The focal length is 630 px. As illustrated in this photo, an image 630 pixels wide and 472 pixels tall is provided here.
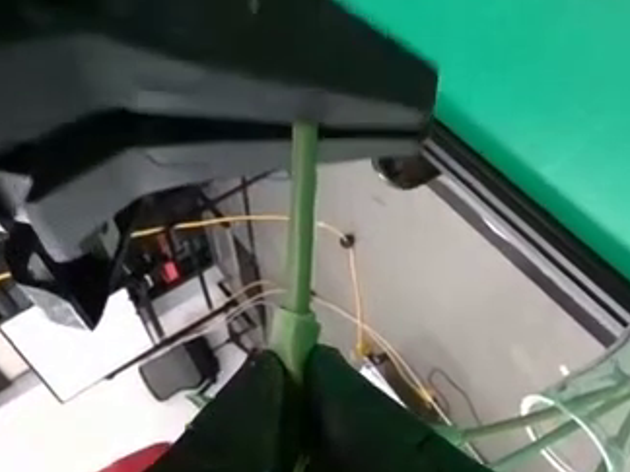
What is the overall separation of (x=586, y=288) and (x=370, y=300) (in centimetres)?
301.9

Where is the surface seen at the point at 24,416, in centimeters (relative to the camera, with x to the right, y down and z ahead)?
(-284.0, 176.7, 578.6)

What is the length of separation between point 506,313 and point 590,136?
6.701 ft

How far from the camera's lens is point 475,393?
114.17 inches

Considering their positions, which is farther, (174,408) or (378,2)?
(174,408)

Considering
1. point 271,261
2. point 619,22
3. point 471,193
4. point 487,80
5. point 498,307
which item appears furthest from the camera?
point 271,261

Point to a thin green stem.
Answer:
(300, 197)

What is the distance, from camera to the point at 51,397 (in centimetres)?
595.1

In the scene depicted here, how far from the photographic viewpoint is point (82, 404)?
6.037 meters

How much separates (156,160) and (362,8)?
1.395 feet

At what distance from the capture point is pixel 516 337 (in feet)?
7.761

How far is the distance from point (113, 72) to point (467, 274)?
2.394 m

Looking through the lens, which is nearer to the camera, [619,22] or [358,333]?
[619,22]

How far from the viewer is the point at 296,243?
10.5 centimetres

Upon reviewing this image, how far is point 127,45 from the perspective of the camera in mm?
93

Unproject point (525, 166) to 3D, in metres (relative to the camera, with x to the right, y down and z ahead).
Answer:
(0.139, -0.046, 0.444)

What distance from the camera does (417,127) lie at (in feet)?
0.373

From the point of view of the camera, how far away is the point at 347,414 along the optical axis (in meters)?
0.078
